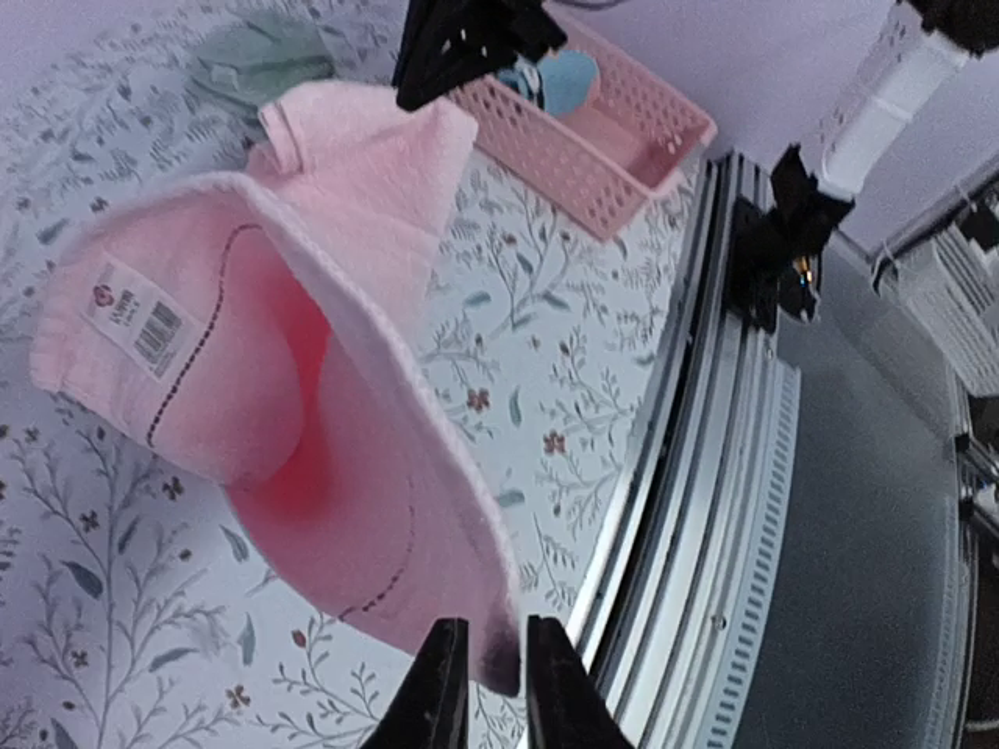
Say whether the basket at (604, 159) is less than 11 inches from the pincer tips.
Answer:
No.
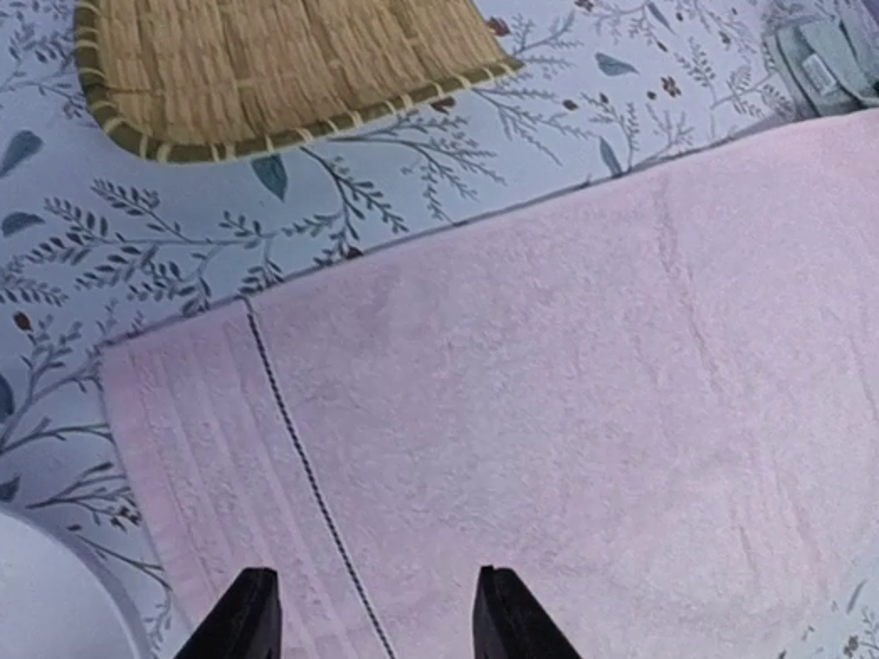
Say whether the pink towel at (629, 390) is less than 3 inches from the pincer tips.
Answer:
No.
